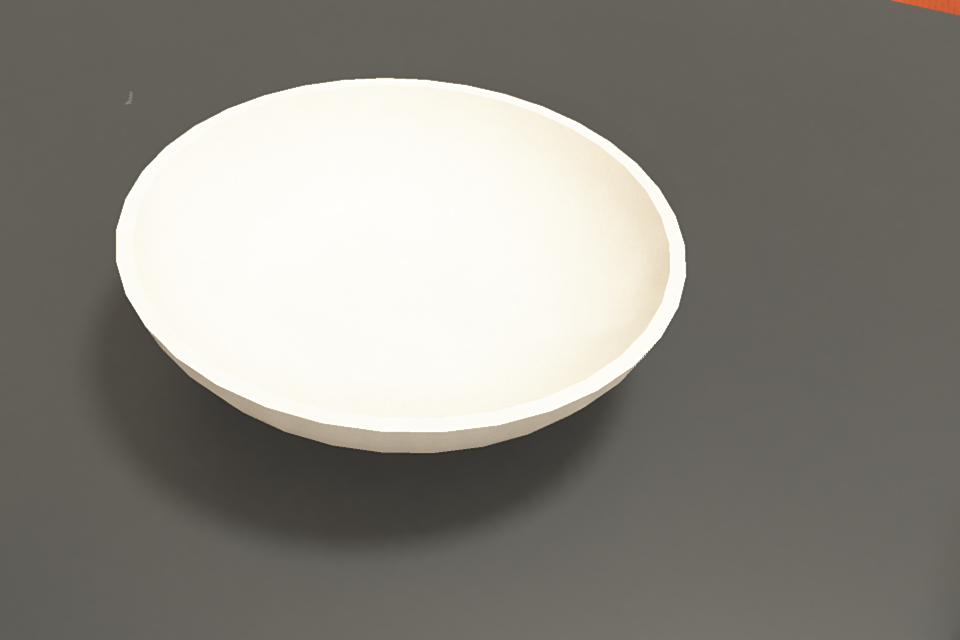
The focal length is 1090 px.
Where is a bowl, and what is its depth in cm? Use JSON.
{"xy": [400, 263], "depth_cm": 24.1}
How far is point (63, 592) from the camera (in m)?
0.179
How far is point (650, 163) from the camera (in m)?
0.286
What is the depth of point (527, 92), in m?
0.308
